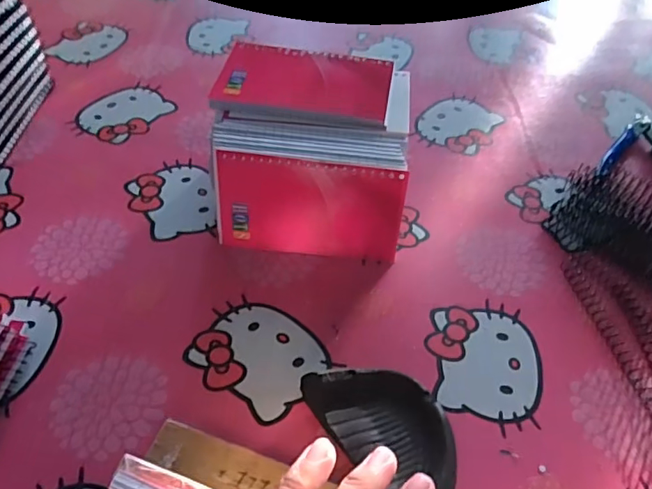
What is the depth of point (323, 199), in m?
0.37
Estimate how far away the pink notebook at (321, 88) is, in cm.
40.0
